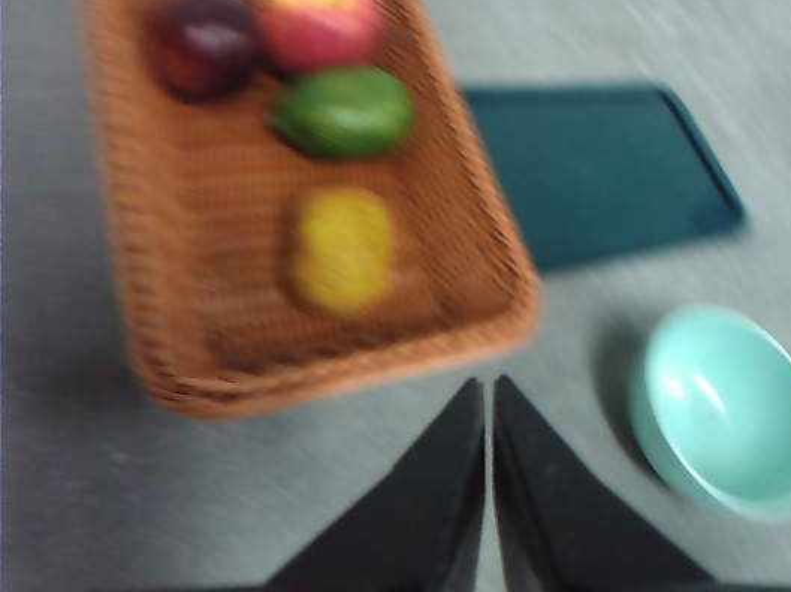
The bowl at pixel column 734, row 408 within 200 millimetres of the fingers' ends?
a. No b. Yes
a.
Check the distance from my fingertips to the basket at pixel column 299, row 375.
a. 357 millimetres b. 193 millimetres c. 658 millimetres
b.
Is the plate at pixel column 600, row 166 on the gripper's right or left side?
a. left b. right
b.
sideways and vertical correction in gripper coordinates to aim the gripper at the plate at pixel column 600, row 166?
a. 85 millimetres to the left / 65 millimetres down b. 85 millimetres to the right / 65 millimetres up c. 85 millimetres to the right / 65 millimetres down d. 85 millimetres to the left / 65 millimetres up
c.
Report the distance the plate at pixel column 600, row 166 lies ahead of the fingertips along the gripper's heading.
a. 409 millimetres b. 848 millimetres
a.
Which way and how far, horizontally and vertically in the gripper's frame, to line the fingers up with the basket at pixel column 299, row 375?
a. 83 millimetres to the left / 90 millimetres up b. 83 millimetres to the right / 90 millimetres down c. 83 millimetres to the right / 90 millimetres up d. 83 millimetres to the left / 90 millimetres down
d.
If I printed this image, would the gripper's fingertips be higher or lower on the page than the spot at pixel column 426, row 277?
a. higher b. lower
b.
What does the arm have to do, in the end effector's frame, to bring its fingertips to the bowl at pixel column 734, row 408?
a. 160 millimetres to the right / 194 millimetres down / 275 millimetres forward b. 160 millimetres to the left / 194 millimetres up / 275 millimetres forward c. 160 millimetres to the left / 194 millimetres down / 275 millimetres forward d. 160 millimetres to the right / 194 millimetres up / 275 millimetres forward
a.
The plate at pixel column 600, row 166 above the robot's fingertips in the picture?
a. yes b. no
a.
